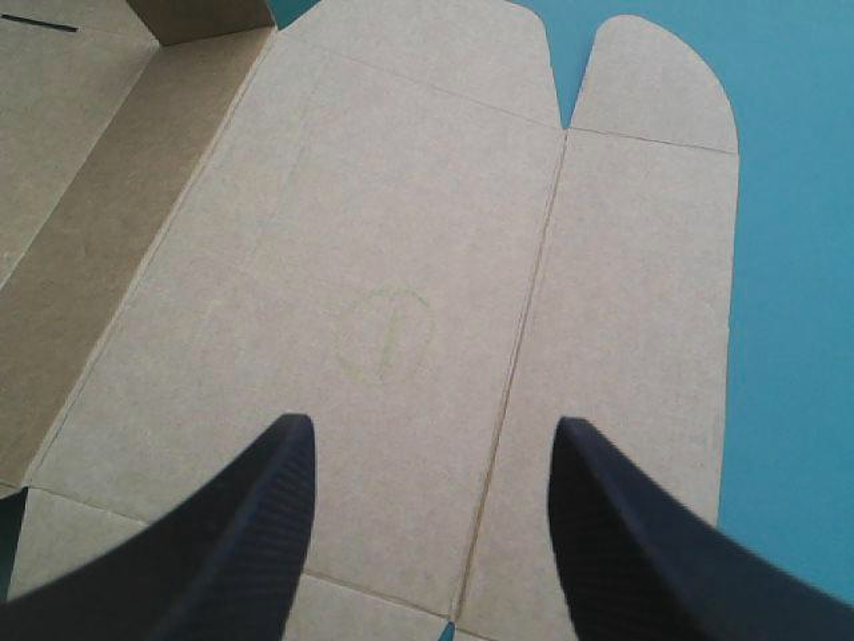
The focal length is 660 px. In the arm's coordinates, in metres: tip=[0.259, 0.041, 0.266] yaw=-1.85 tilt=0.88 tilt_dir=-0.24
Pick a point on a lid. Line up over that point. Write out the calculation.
Lid: pixel (362, 281)
Going straight down, the gripper lands at: (440, 580)
Gap right in the picture ≈ -0.043 m
Gap up in the picture ≈ 0.144 m
Picture right, in the arm's axes = (cos(yaw), sin(yaw)) = (cos(-1.85), sin(-1.85)) = (-0.276, -0.961)
Picture up, in the arm's axes = (-sin(yaw), cos(yaw)) = (0.961, -0.276)
Move = gap right * picture right + gap up * picture up = -0.043 * (-0.276, -0.961) + 0.144 * (0.961, -0.276) = (0.150, 0.002) m
Goal = tip + move = (0.259, 0.041) + (0.150, 0.002) = (0.409, 0.043) m
Distance to move = sqrt(0.150^2 + 0.002^2) = 0.150 m
Already lined up (within 0.02 m)? 0.150 >= 0.02, so no
